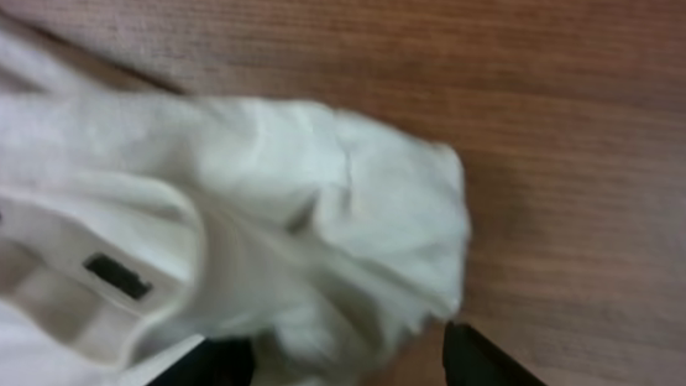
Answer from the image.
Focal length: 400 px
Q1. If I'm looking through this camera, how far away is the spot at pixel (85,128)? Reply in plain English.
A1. From the viewpoint of this photo, the spot at pixel (85,128) is 0.104 m away.

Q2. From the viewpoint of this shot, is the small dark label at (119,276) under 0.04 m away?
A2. no

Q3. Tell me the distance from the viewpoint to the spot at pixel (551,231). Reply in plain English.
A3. From the lens, the spot at pixel (551,231) is about 0.103 m away.

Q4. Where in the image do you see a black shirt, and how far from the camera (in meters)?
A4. I can't tell, because I don't see any black shirt.

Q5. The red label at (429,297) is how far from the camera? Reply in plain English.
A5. The camera can't see the red label from here.

